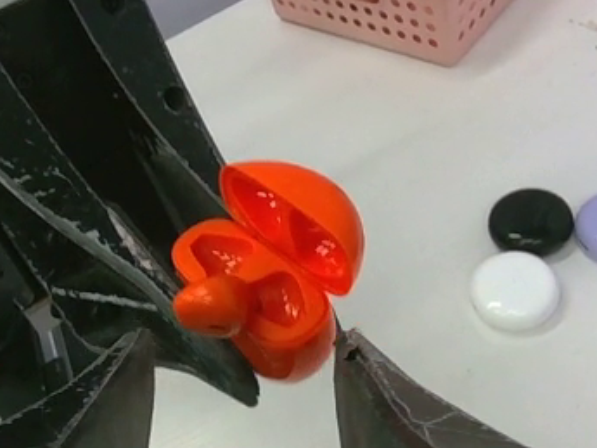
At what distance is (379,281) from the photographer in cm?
43.9

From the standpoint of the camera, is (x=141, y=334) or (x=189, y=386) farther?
(x=189, y=386)

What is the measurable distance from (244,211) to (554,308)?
27.8 cm

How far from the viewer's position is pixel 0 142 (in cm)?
17.2

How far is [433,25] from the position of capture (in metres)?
0.52

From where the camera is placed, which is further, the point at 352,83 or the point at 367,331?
the point at 352,83

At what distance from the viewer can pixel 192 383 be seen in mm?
426

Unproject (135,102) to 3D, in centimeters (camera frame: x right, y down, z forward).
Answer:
(-4.6, -3.4, 19.0)

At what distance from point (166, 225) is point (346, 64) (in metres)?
0.40

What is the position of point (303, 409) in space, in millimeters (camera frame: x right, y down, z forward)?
(3, 110, 396)

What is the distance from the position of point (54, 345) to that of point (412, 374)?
0.25 m

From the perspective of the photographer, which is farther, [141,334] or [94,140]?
[94,140]

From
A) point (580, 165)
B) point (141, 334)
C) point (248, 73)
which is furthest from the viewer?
point (248, 73)

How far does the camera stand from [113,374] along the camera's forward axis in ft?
0.35

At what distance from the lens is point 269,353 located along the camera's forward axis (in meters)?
0.15

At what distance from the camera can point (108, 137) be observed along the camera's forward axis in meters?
0.21

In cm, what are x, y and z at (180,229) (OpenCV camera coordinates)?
(-3.9, 0.2, 22.1)

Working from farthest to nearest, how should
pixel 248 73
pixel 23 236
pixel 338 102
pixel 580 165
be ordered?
pixel 248 73
pixel 338 102
pixel 580 165
pixel 23 236

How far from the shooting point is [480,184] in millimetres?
469

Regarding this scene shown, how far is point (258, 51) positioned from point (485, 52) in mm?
202

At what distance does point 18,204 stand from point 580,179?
1.221 ft

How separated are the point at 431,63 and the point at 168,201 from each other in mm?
390

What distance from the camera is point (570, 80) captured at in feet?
1.67
